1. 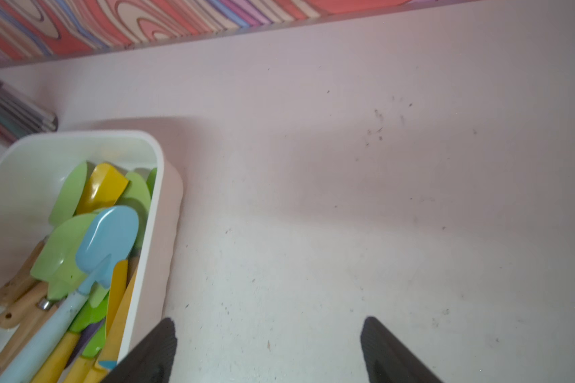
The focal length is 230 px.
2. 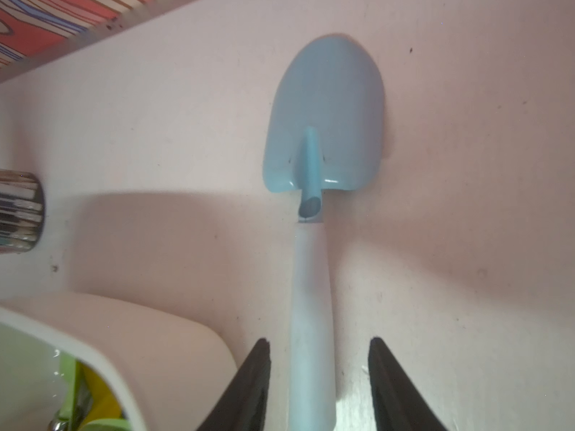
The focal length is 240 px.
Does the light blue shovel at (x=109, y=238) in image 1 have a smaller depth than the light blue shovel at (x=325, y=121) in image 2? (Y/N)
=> N.
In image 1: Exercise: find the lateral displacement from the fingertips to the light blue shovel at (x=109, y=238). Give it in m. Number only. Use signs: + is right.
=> -0.201
